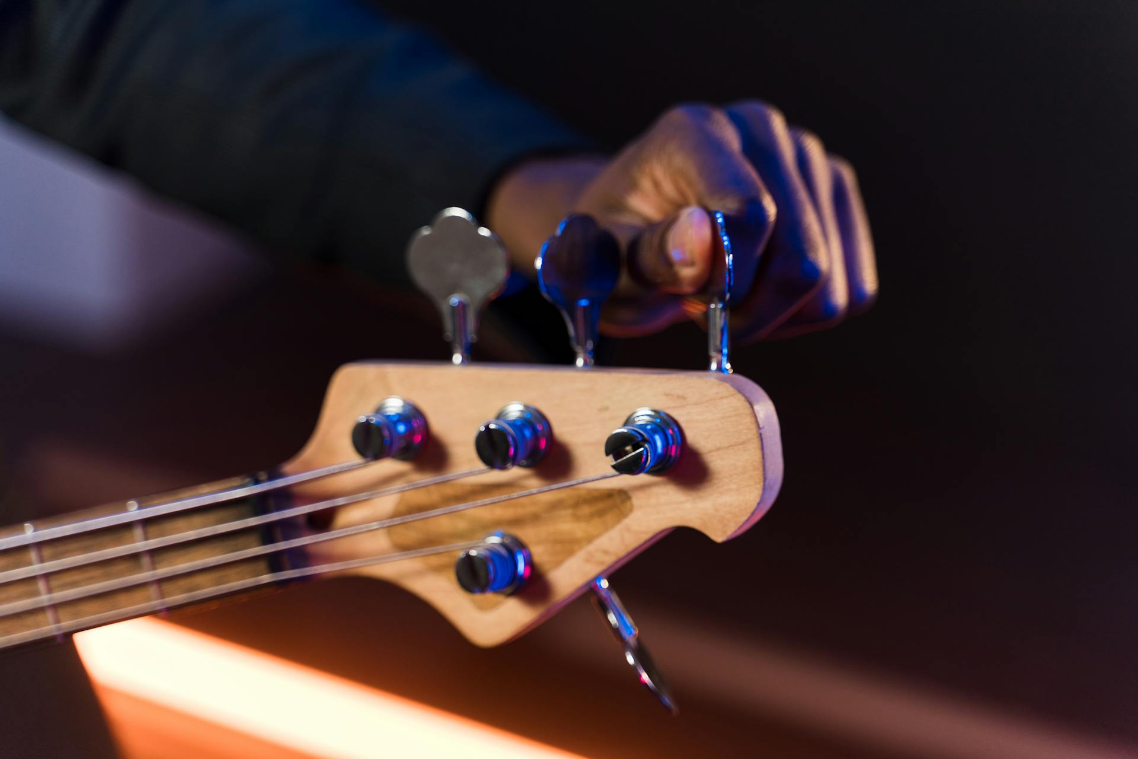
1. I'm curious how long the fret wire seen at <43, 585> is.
47 mm.
